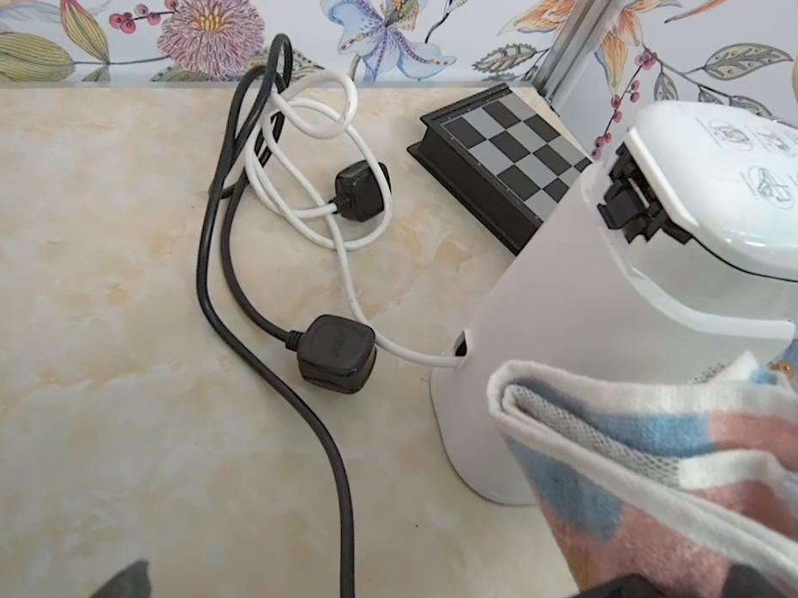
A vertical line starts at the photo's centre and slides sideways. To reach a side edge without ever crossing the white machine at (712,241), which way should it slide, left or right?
Left.
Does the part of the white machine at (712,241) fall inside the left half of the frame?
No.
